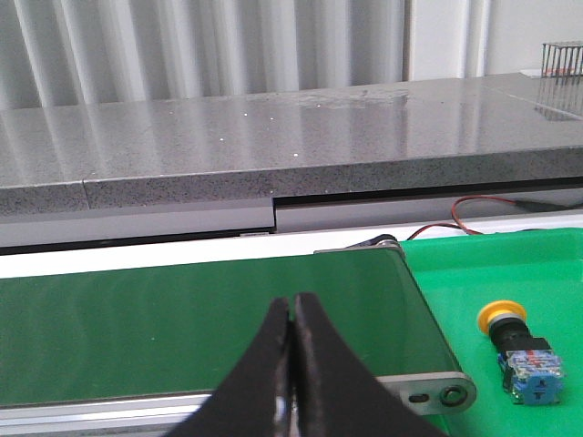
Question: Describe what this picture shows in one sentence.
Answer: A dark green panel with metal edging lies in front of a grey slab, with a bright green surface and a small object with an orange end on the right.

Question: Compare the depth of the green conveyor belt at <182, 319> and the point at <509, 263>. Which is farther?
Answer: the point at <509, 263>

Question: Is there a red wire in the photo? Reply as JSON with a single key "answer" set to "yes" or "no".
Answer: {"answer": "yes"}

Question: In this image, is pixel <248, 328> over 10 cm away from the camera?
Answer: yes

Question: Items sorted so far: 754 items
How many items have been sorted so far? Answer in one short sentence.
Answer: So far, 754 items have been sorted.

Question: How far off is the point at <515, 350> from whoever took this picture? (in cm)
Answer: ~32.4 cm

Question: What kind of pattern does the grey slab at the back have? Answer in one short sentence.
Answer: It has a fine speckled pattern, like granite.

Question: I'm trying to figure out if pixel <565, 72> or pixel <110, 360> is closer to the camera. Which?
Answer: pixel <110, 360>

